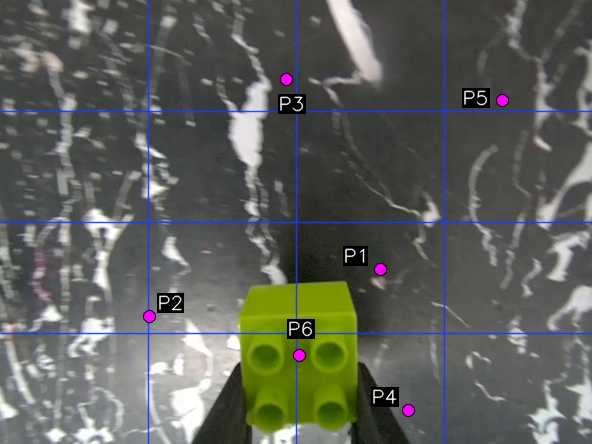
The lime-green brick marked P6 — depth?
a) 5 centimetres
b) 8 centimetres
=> b) 8 centimetres
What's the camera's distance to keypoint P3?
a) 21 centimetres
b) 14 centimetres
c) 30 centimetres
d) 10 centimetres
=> d) 10 centimetres
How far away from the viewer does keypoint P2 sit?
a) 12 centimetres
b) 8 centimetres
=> a) 12 centimetres
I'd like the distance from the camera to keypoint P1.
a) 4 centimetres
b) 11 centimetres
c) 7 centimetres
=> b) 11 centimetres
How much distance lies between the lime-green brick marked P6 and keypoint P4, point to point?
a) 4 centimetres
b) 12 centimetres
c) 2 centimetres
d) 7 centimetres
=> d) 7 centimetres
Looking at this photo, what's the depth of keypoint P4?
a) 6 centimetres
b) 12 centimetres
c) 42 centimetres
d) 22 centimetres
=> b) 12 centimetres
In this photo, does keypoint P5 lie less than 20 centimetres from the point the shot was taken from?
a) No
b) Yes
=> b) Yes
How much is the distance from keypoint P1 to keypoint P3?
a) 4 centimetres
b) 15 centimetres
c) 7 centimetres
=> c) 7 centimetres
